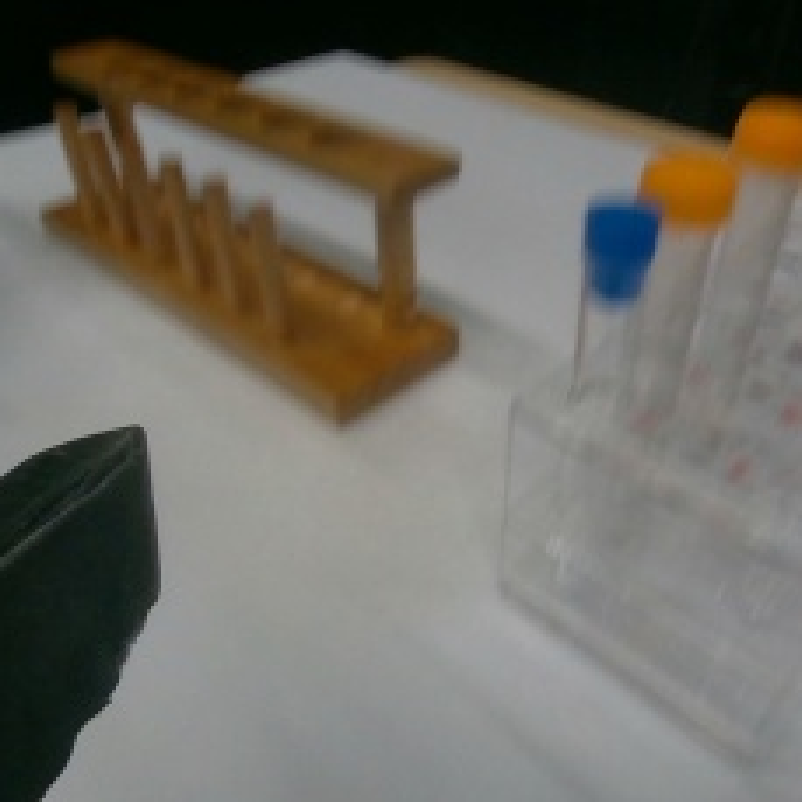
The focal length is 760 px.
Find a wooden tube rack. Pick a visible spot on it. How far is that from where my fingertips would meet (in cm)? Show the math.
Where the fingertips would meet: pixel (507, 457), depth ≈ 11.2 cm
Wooden tube rack: pixel (337, 334), depth ≈ 30.9 cm
Ahead = object depth - fingertip depth = 30.9 - 11.2 = 19.7 cm
Right of the fingertips ≈ -5.3 cm
Down from the fingertips ≈ -3.8 cm
Straight-line distance = √(ahead² + right² + down²) = √(19.7² + (-5.3)² + (-3.8)²) = 20.8 cm
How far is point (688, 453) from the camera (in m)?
0.172
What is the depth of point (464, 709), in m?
0.198
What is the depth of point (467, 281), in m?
0.371
